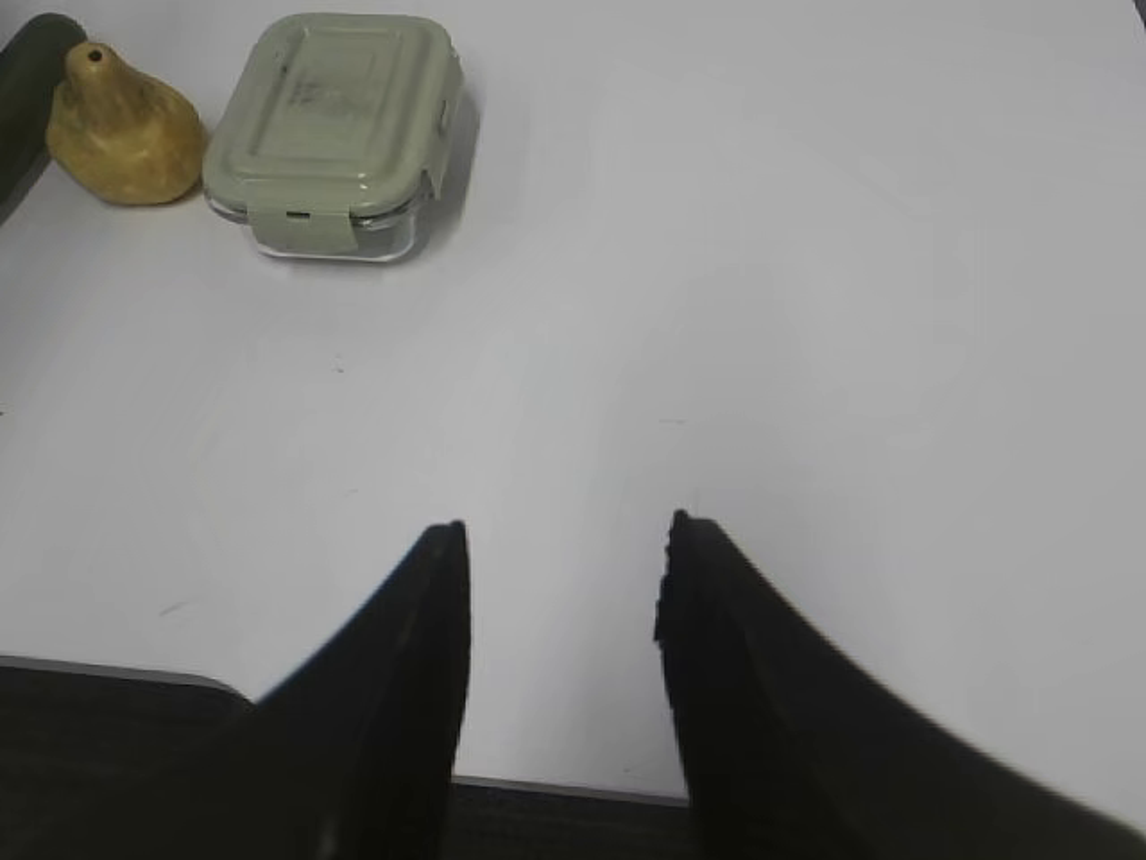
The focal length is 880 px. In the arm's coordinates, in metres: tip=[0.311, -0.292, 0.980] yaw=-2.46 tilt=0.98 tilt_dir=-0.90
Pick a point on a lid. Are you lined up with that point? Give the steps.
Lid: pixel (332, 133)
Where the gripper would land if it went straight down: (552, 798)
Gap right in the image ≈ -0.099 m
Gap up in the image ≈ 0.275 m
Image right, in the arm's axes = (cos(yaw), sin(yaw)) = (cos(-2.46), sin(-2.46)) = (-0.777, -0.630)
Image up, in the arm's axes = (-sin(yaw), cos(yaw)) = (0.630, -0.777)
Move = gap right × image right + gap up × image up = -0.099 × (-0.777, -0.630) + 0.275 × (0.630, -0.777) = (0.250, -0.151) m
New position = tip + move = (0.311, -0.292) + (0.250, -0.151) = (0.561, -0.443) m
Length of the move = √(0.250² + (-0.151)²) = 0.292 m
Lined up (within 0.02 m)? 0.292 ≥ 0.02, so no
